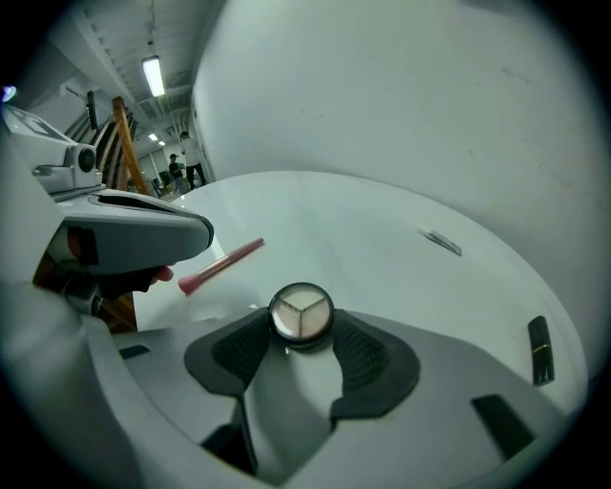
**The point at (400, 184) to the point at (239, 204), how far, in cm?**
40.8 centimeters.

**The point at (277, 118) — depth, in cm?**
54.1 centimeters.

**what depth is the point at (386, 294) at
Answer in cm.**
12.1 centimeters.

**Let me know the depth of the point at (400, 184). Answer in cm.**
32.1 centimeters.

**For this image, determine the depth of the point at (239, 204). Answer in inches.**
12.5 inches.

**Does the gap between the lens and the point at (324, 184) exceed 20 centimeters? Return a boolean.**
True

